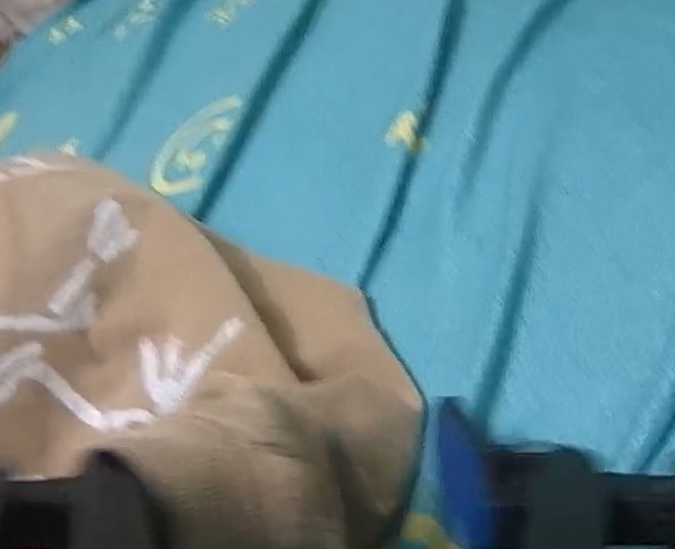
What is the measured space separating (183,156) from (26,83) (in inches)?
18.36

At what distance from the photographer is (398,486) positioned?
170mm

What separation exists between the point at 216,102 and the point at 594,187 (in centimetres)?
29.7

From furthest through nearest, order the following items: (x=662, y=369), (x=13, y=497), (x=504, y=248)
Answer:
(x=504, y=248)
(x=662, y=369)
(x=13, y=497)

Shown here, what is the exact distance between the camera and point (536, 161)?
0.845 feet

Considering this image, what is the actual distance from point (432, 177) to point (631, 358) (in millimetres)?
124

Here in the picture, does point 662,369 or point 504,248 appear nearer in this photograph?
point 662,369

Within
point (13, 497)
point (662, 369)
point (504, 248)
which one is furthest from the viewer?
point (504, 248)

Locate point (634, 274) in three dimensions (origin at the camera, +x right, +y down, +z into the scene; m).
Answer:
(0.084, 0.000, 0.202)

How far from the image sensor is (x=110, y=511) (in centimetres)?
8.0

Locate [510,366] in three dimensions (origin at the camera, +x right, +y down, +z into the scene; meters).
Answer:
(0.048, 0.025, 0.202)

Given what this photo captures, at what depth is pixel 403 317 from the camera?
9.20 inches

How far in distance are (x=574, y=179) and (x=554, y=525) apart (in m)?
0.18

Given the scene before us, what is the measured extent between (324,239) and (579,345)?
0.12 meters

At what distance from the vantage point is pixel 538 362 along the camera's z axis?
0.20 meters

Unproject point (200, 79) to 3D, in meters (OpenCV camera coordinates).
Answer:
(-0.097, -0.138, 0.517)

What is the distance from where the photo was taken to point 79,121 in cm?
59.9

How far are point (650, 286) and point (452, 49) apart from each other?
201 millimetres

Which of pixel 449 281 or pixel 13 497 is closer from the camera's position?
pixel 13 497

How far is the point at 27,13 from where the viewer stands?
98.1 centimetres

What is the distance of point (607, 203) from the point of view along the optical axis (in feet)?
0.75

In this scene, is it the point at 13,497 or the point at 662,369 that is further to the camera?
the point at 662,369

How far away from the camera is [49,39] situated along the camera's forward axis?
2.783 ft
